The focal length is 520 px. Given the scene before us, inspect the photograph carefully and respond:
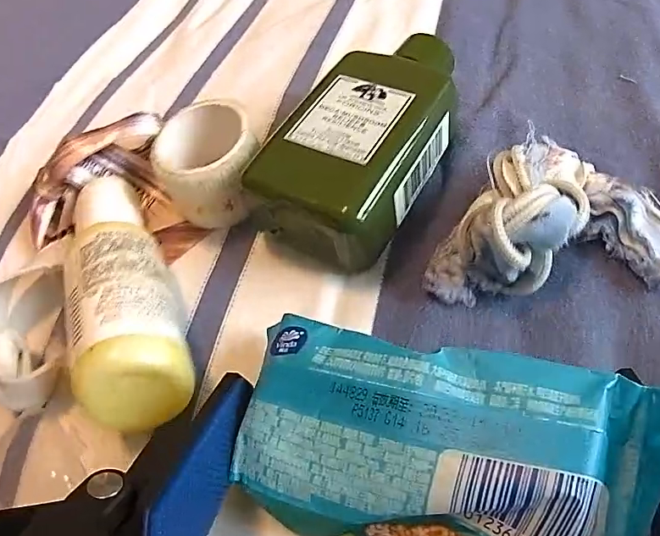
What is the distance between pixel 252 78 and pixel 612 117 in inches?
5.60

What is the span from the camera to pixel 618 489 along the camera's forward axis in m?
0.08

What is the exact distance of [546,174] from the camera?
0.12 m

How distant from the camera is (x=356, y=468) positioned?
0.298 feet

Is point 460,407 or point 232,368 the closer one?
point 460,407

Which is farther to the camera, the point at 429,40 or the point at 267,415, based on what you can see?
the point at 429,40

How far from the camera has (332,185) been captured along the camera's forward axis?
12.9cm

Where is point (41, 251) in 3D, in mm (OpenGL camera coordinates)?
(-103, 5, -165)

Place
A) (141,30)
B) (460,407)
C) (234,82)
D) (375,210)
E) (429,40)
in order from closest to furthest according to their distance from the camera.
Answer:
(460,407) → (375,210) → (429,40) → (234,82) → (141,30)

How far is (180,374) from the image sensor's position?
11.6cm

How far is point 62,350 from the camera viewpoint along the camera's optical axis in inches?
5.66

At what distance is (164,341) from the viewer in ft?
0.38

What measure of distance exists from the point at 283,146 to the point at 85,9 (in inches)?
10.62

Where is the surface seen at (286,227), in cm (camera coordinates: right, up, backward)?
(-1.2, 1.1, -14.1)

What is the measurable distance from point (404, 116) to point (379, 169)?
0.02 metres

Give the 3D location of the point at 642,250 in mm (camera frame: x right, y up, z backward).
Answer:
(83, 4, -122)

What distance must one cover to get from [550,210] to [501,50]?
108 millimetres

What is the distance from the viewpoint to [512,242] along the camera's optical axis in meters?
0.12

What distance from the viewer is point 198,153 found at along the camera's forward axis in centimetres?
15.2

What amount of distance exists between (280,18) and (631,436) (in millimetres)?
232

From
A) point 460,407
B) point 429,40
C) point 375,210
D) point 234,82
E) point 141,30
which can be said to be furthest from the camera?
point 141,30
